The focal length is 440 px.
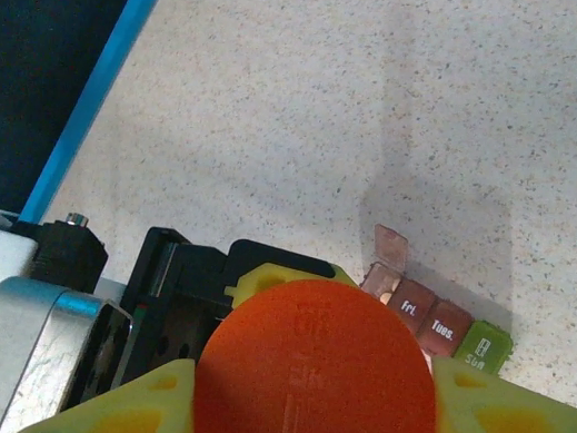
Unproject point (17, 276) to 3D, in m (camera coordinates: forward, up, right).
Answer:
(0.102, -0.014, -0.062)

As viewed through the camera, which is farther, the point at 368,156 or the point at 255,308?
the point at 368,156

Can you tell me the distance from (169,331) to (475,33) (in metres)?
0.350

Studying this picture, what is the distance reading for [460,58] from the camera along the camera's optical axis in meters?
0.366

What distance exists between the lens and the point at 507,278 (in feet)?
1.001

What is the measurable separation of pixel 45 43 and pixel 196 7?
0.221 metres

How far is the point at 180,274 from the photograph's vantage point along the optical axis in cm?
16.2

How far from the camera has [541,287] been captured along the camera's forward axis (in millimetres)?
293

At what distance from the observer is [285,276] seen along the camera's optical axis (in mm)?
157

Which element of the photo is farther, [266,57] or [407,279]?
[266,57]

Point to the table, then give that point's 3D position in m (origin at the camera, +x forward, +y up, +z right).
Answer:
(420,65), at (0.384, 0.135, 0.118)

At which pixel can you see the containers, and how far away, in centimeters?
[434, 327], 30.0 centimeters

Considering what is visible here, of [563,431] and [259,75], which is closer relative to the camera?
[563,431]

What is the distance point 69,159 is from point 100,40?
0.185 metres

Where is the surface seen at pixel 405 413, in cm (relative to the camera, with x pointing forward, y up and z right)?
(7.6, -3.5, 2.1)

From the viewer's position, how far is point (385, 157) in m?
0.379

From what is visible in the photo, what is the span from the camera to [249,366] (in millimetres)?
82

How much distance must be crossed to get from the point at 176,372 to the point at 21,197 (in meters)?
0.692

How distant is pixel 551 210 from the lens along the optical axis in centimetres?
30.1
